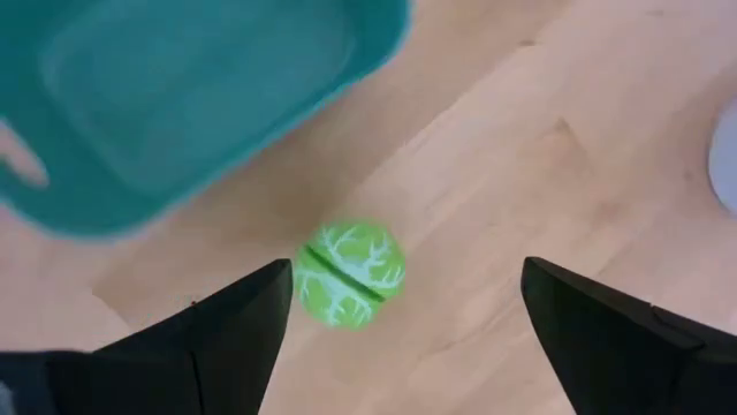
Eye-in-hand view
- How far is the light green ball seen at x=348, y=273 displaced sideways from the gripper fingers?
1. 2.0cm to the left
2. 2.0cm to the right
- 1.
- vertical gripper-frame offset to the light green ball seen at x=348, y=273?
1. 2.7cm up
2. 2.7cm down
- 2.
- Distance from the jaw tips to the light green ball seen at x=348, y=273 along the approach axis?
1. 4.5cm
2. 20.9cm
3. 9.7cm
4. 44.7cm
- 1.
